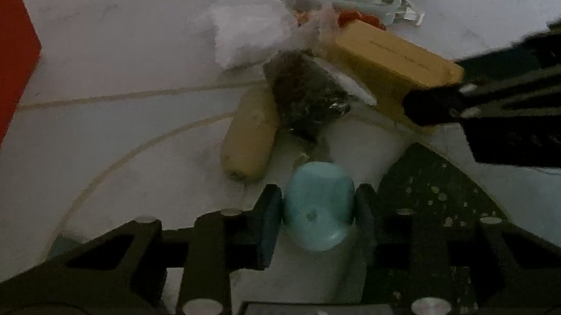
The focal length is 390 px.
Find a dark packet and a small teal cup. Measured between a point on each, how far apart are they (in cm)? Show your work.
Dark packet: at (308, 95), depth ≈ 17.0 cm
Small teal cup: at (318, 212), depth ≈ 13.9 cm
Offset in the image plane ≈ 4.3 cm
Depth offset = 17.0 - 13.9 = 3.1 cm
Total distance = sqrt(offset in the image plane^2 + depth offset^2) = sqrt(4.3^2 + 3.1^2) = 5.3 cm
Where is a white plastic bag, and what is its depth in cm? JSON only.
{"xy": [248, 25], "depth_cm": 22.3}
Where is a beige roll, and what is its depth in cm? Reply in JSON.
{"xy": [251, 136], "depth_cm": 17.4}
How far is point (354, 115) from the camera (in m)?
0.211
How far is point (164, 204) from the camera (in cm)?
16.5
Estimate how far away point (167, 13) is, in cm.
24.9
